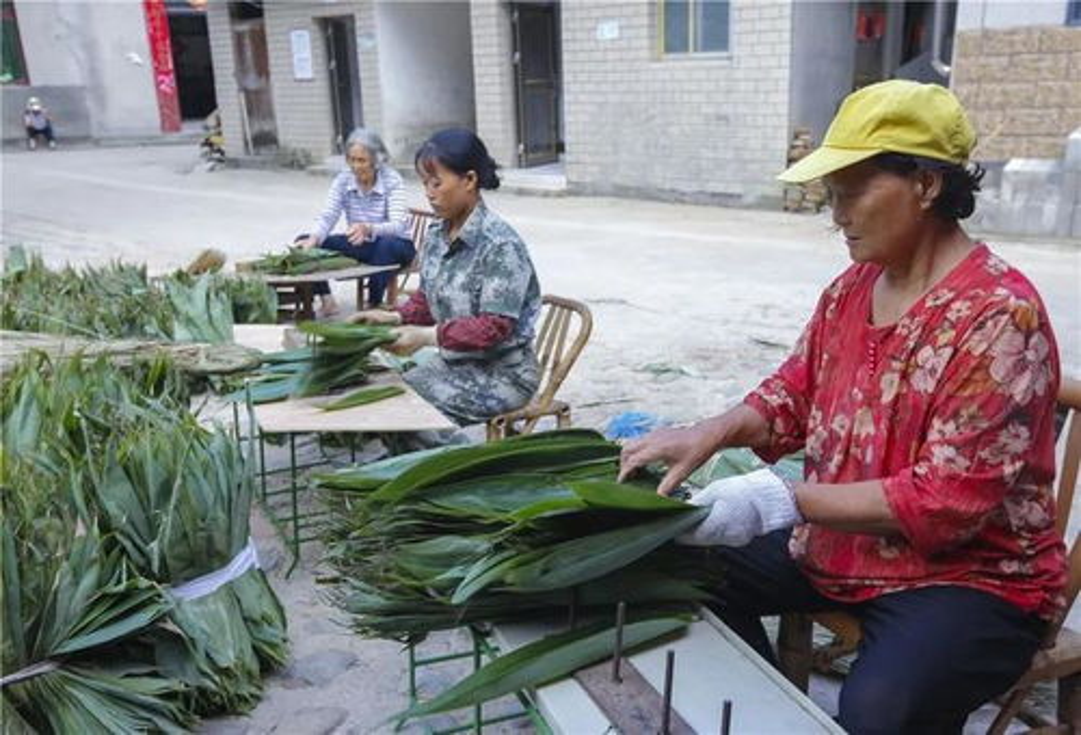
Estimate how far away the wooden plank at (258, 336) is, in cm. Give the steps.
Endpoints: (233, 338), (284, 338)
True span ≈ 19.2 cm
Apparent span = 284 − 233 = 51 px
Focal length ≈ 960 px
Depth = focal length × true span / apparent span = 960 × 19.2 / 51 = 361.4 cm
